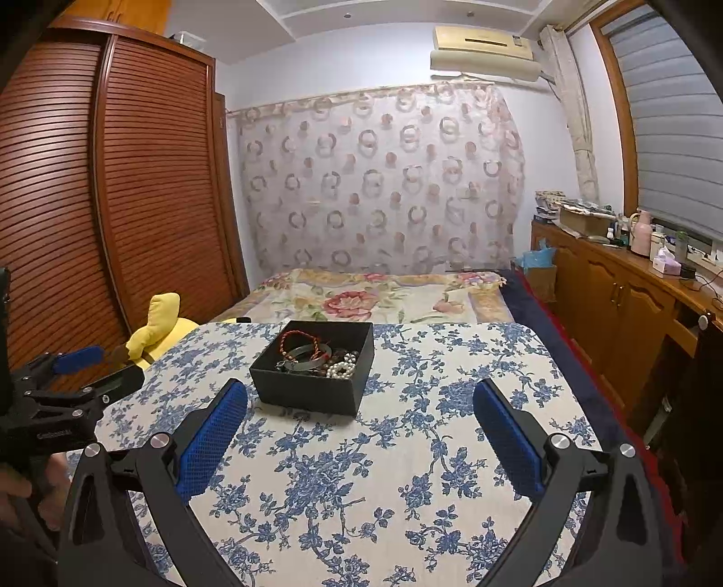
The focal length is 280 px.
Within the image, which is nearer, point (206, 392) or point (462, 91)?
point (206, 392)

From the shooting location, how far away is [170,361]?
42.9 centimetres

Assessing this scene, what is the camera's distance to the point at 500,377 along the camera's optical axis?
328mm

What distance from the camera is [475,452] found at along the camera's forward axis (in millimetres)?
233

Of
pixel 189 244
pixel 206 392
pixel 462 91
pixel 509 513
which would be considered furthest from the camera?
pixel 462 91

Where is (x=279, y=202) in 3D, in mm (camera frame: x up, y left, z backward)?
(856, 682, -2165)

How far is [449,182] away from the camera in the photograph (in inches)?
75.03

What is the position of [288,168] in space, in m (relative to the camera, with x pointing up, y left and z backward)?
(1.118, 0.590, -2.033)

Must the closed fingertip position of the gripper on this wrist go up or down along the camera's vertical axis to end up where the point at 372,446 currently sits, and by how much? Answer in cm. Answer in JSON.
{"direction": "down", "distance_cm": 11.0}

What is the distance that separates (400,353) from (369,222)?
187.0 centimetres

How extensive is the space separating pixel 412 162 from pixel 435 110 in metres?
0.482

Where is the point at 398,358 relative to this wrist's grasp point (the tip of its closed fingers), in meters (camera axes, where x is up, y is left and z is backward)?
(-0.042, -0.055, -0.270)

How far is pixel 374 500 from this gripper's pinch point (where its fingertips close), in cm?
15.4

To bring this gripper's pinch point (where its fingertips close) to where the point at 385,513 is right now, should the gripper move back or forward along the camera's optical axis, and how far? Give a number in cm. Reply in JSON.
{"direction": "forward", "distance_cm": 5.8}

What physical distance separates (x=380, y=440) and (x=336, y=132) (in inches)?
86.56

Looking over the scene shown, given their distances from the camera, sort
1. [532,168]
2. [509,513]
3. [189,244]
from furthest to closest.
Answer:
[532,168]
[189,244]
[509,513]

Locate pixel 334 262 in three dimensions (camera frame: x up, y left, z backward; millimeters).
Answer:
(357, 214, -2309)

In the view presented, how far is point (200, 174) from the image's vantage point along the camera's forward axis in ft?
3.563

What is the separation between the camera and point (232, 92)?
179.3cm

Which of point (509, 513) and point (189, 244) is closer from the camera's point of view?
point (509, 513)

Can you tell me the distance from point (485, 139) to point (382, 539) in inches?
90.97

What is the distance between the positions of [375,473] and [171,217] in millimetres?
1202

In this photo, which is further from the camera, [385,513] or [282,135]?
[282,135]

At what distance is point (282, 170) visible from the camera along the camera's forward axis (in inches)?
80.49

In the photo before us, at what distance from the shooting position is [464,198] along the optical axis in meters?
1.930

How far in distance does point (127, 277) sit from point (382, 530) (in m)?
1.048

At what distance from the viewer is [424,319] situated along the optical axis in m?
1.080
